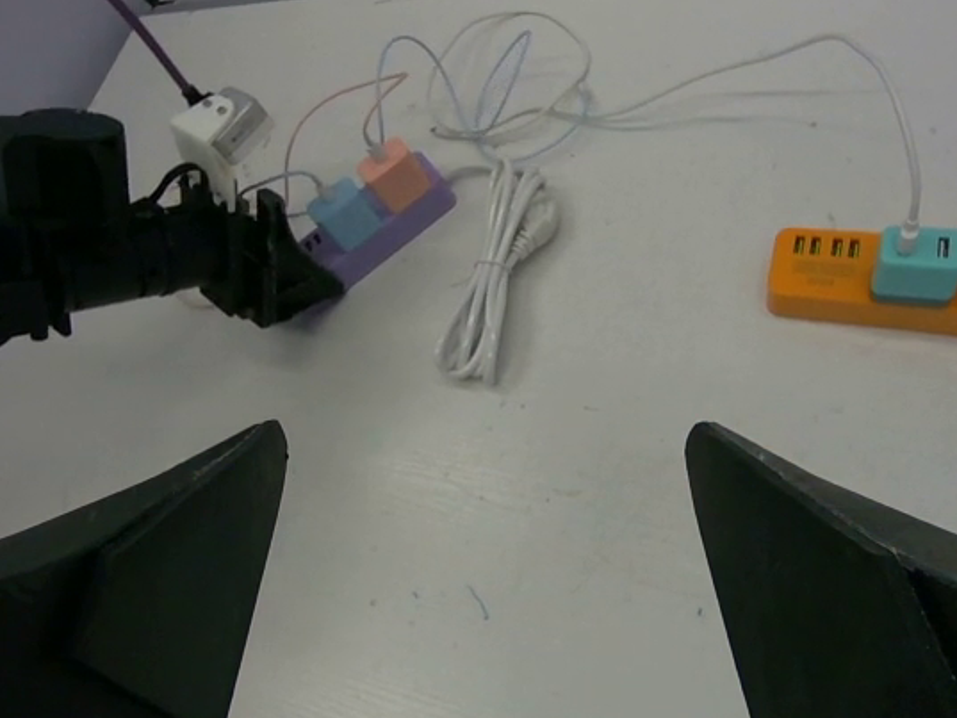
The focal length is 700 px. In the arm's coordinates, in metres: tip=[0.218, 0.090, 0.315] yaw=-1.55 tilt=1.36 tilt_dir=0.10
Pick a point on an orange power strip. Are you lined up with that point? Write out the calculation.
Orange power strip: at (820, 275)
Going straight down, the gripper lands at: (673, 608)
Error right in the picture ~ 0.112 m
Error up in the picture ~ 0.183 m
Picture right, in the arm's axes = (cos(yaw), sin(yaw)) = (cos(-1.55), sin(-1.55)) = (0.021, -1.000)
Picture up, in the arm's axes = (-sin(yaw), cos(yaw)) = (1.000, 0.021)
Move = error right * picture right + error up * picture up = 0.112 * (0.021, -1.000) + 0.183 * (1.000, 0.021) = (0.185, -0.108) m
Goal = tip + move = (0.218, 0.090) + (0.185, -0.108) = (0.403, -0.018) m
Length of the move = sqrt(0.185**2 + (-0.108)**2) = 0.214 m
Lined up (within 0.02 m)? 0.214 >= 0.02, so no
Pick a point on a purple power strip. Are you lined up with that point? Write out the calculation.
Purple power strip: at (412, 221)
Going straight down, the gripper lands at: (673, 608)
Error right in the picture ~ -0.174 m
Error up in the picture ~ 0.304 m
Picture right, in the arm's axes = (cos(yaw), sin(yaw)) = (cos(-1.55), sin(-1.55)) = (0.021, -1.000)
Picture up, in the arm's axes = (-sin(yaw), cos(yaw)) = (1.000, 0.021)
Move = error right * picture right + error up * picture up = -0.174 * (0.021, -1.000) + 0.304 * (1.000, 0.021) = (0.300, 0.180) m
Goal = tip + move = (0.218, 0.090) + (0.300, 0.180) = (0.518, 0.270) m
Length of the move = sqrt(0.300**2 + 0.180**2) = 0.350 m
Lined up (within 0.02 m)? 0.350 >= 0.02, so no
